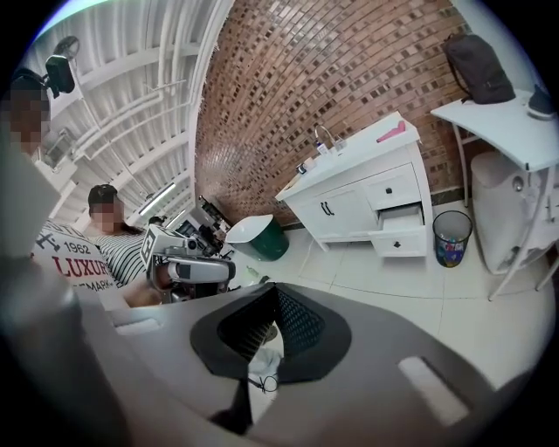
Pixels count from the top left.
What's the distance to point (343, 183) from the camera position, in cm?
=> 74.6 centimetres
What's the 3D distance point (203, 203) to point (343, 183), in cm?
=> 369.7 centimetres
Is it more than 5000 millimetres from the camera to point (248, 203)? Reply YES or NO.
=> NO
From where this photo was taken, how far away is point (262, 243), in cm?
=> 179.0 centimetres
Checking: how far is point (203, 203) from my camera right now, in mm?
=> 3447 millimetres
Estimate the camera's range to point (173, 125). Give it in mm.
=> 1842 millimetres
